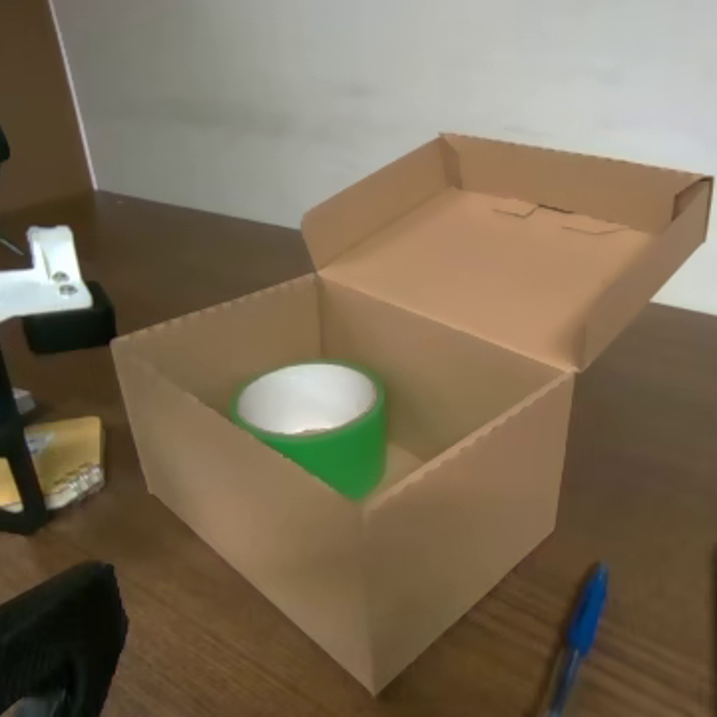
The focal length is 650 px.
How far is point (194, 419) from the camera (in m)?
0.287
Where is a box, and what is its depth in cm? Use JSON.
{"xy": [459, 496], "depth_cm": 26.1}
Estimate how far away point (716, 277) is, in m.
0.578
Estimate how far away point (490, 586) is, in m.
0.316
